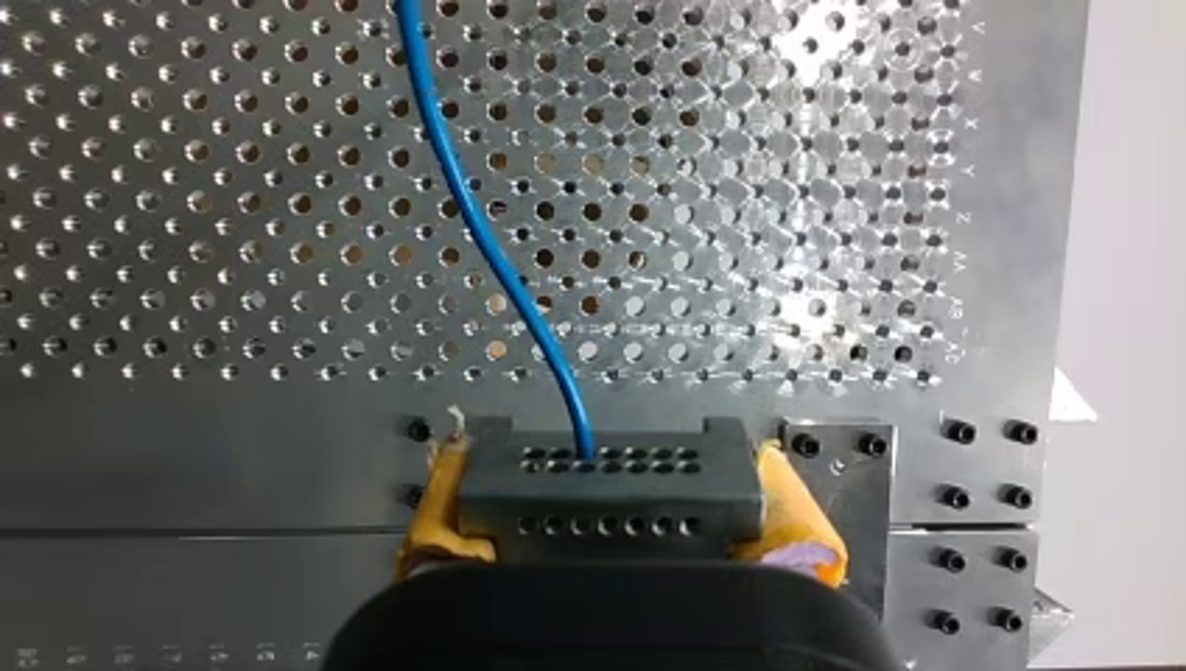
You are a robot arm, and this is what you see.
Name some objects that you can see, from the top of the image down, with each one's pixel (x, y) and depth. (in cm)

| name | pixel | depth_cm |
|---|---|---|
| perforated metal plate | [236, 255] | 34.8 |
| black bolt | [1019, 431] | 38.4 |
| black bolt | [960, 431] | 38.0 |
| black bolt | [874, 445] | 37.4 |
| black bolt | [806, 445] | 37.3 |
| metal bracket plate | [848, 468] | 37.6 |
| black bolt | [1016, 496] | 38.6 |
| black bolt | [955, 499] | 38.5 |
| black bolt | [1013, 560] | 39.0 |
| black bolt | [955, 563] | 39.2 |
| black bolt | [944, 622] | 39.2 |
| black bolt | [1011, 622] | 39.7 |

